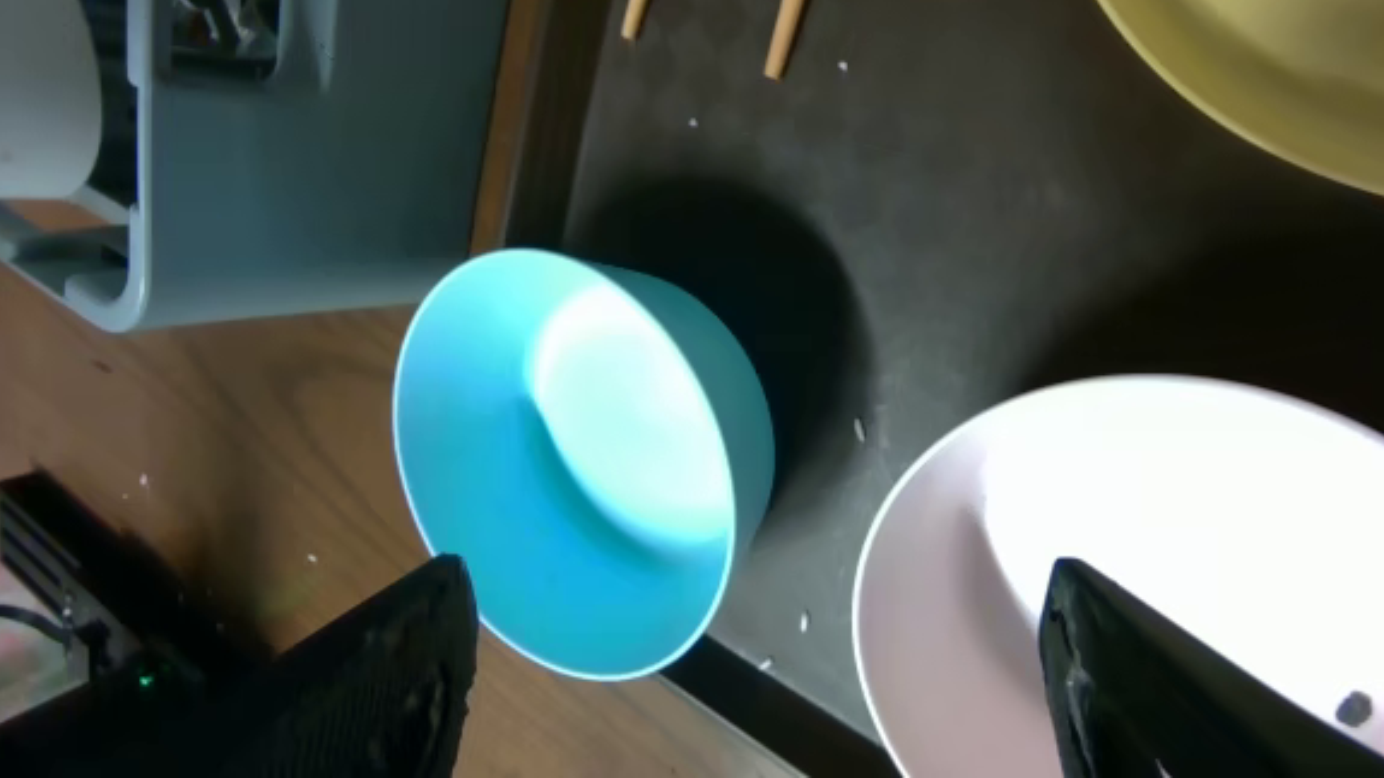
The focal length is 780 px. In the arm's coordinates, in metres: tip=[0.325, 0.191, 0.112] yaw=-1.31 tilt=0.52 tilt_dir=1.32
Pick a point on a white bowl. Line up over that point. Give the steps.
White bowl: pixel (1272, 523)
Where the gripper would land: (914, 452)
Gap right in the picture ≈ 0.069 m
Gap up in the picture ≈ -0.018 m
Picture right, in the arm's axes = (cos(yaw), sin(yaw)) = (cos(-1.31), sin(-1.31)) = (0.258, -0.966)
Picture up, in the arm's axes = (-sin(yaw), cos(yaw)) = (0.966, 0.258)
Move = gap right * picture right + gap up * picture up = 0.069 * (0.258, -0.966) + (-0.018) * (0.966, 0.258) = (0.000, -0.071) m
Target = tip + move = (0.325, 0.191) + (0.000, -0.071) = (0.325, 0.120) m
Distance to move = sqrt(0.000^2 + (-0.071)^2) = 0.071 m
Lined up to begin with (within 0.02 m)? 0.071 >= 0.02, so no
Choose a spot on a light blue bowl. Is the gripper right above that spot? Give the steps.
Light blue bowl: pixel (581, 420)
Where the gripper would land: (914, 452)
Gap right in the picture ≈ -0.124 m
Gap up in the picture ≈ -0.022 m (measured in the arm's xy plane; from this camera angle, the point appears above the landing spot)
Picture right, in the arm's axes = (cos(yaw), sin(yaw)) = (cos(-1.31), sin(-1.31)) = (0.258, -0.966)
Picture up, in the arm's axes = (-sin(yaw), cos(yaw)) = (0.966, 0.258)
Move = gap right * picture right + gap up * picture up = -0.124 * (0.258, -0.966) + (-0.022) * (0.966, 0.258) = (-0.053, 0.114) m
Target = tip + move = (0.325, 0.191) + (-0.053, 0.114) = (0.272, 0.305) m
Distance to move = sqrt((-0.053)^2 + 0.114^2) = 0.126 m
Lined up (within 0.02 m)? 0.126 >= 0.02, so no
